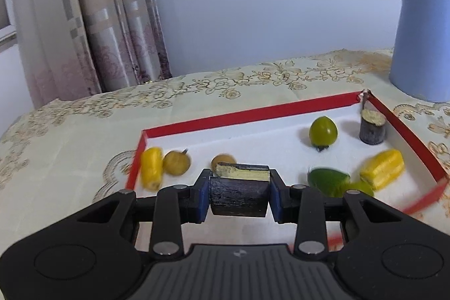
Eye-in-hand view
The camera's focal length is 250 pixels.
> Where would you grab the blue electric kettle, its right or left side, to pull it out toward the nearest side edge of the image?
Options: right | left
right
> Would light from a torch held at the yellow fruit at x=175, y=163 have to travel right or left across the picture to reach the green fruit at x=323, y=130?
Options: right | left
right
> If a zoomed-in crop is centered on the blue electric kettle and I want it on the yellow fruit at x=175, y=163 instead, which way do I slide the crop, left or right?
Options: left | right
left
